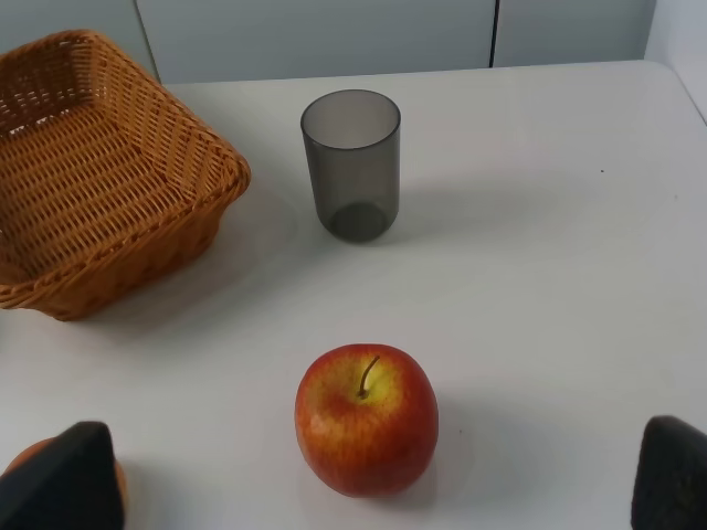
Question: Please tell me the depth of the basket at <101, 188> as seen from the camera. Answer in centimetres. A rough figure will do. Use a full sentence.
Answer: The basket at <101, 188> has a depth from the camera of 56 cm.

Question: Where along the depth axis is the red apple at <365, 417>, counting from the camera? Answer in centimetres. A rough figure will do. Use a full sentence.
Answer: The red apple at <365, 417> appears at a camera distance of 34 cm.

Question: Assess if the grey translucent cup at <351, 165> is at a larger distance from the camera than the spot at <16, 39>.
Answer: No

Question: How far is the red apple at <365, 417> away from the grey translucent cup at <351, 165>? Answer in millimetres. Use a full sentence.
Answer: The grey translucent cup at <351, 165> lies at a distance from the red apple at <365, 417> of about 183 mm.

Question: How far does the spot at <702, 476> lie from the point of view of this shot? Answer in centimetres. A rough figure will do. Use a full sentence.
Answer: The camera is separated from the spot at <702, 476> by 10 cm.

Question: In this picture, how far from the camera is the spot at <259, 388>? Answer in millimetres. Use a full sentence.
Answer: Relative to the camera, the spot at <259, 388> sits at a depth of 434 mm.

